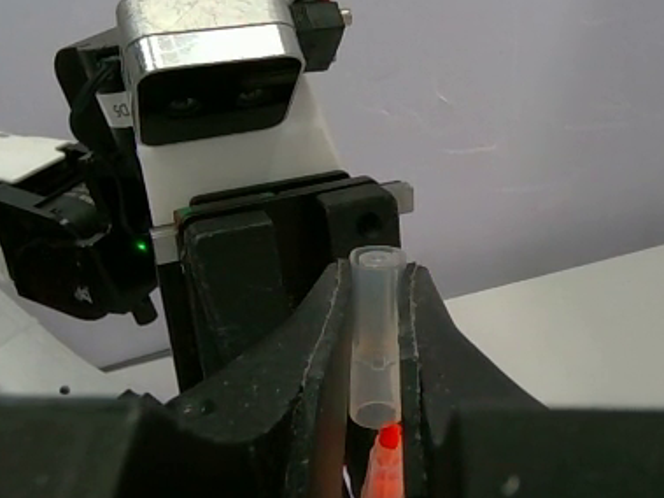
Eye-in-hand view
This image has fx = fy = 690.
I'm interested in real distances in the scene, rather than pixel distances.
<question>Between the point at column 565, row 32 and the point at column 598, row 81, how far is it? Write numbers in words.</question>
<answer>Six centimetres.</answer>
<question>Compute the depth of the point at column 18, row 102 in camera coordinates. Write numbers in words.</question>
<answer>Sixty-nine centimetres.</answer>
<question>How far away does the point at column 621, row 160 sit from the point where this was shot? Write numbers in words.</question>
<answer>Seventy-one centimetres.</answer>
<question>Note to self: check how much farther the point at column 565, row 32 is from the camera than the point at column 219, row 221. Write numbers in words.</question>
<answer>Forty-six centimetres.</answer>
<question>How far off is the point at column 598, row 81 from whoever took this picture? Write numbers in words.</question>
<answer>Sixty-seven centimetres.</answer>
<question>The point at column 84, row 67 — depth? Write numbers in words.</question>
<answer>Twenty-six centimetres.</answer>
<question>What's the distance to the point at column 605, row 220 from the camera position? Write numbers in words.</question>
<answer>Seventy-four centimetres.</answer>
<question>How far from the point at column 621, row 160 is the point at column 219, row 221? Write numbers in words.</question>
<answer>Sixty-three centimetres.</answer>
